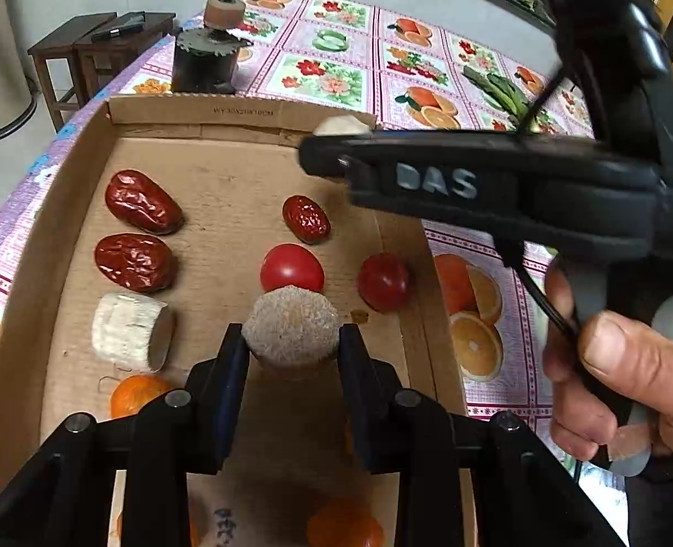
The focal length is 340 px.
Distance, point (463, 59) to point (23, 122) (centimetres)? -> approx 192.6 cm
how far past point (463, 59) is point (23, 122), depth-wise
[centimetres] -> 59.2 cm, approximately.
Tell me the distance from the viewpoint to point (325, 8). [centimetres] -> It's about 43.8 cm away.
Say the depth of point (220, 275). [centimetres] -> Point (220, 275) sits about 17.6 cm away.
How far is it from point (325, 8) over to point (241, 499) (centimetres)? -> My estimate is 62.1 cm.
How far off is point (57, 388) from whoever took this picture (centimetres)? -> I'd say 11.9 cm.
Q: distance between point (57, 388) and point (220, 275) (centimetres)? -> The distance is about 10.9 cm.
